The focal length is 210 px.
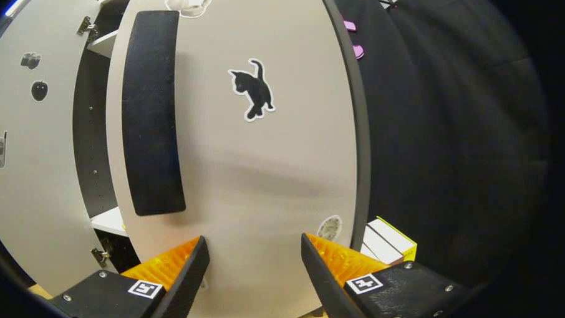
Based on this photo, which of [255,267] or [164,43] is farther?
[255,267]

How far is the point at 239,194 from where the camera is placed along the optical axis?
15.5cm

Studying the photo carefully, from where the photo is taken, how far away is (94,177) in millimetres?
280

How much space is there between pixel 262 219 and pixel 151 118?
0.13 meters

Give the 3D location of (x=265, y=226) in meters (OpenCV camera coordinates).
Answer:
(-0.013, 0.068, 0.168)

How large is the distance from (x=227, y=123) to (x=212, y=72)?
0.05 m

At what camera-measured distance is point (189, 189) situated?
13.7 centimetres

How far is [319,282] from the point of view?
3.91 inches

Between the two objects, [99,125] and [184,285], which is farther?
[99,125]

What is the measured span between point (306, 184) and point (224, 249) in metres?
0.10

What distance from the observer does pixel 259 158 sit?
0.522 feet

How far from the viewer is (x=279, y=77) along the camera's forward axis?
0.16m

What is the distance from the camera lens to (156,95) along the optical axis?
0.322ft

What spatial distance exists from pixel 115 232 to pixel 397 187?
94.0 cm

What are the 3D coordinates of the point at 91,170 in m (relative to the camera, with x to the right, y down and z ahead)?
(-0.394, 0.039, 0.272)

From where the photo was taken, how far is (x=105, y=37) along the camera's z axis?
209 mm

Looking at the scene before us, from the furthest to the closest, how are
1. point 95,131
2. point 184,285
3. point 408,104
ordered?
point 408,104, point 95,131, point 184,285

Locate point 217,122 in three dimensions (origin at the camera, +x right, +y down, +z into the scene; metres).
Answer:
(-0.049, -0.031, 0.141)

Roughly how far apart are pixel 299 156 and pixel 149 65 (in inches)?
5.61

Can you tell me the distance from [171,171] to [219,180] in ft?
0.14

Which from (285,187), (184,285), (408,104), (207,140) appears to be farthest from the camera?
(408,104)

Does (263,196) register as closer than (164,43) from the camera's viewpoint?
No

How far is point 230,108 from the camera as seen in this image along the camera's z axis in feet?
0.47
